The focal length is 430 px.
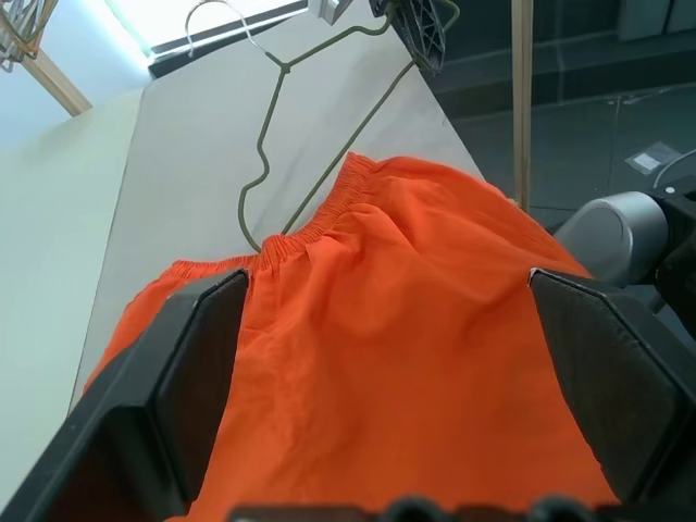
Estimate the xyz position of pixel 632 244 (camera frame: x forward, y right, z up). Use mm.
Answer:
(325, 214, 12)

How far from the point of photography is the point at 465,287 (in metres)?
0.25

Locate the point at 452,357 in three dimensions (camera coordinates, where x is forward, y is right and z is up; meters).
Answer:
(0.239, 0.057, -0.054)

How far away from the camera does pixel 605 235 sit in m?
0.34

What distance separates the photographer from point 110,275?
0.45m

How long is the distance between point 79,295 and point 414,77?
0.42 meters

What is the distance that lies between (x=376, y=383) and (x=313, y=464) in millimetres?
54

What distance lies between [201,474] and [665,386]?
7.5 cm

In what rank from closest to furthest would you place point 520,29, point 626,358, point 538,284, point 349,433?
point 626,358, point 538,284, point 349,433, point 520,29

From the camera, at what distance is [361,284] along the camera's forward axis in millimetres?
282

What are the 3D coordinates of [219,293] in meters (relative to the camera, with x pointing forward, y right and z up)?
(0.085, -0.026, -0.007)

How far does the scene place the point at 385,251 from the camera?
0.28m

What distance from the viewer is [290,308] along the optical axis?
28.9cm

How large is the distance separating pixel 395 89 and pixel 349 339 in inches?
11.50

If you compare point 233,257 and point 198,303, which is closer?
point 198,303

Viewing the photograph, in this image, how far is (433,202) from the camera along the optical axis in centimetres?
30.6

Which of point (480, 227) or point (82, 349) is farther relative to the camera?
point (82, 349)

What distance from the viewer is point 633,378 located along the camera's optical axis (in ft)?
0.23

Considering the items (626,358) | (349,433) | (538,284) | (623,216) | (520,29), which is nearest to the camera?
(626,358)

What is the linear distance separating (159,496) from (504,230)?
269mm

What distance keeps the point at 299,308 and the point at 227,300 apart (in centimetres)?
18.9

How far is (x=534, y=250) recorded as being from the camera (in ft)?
0.94

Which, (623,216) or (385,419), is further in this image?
(623,216)
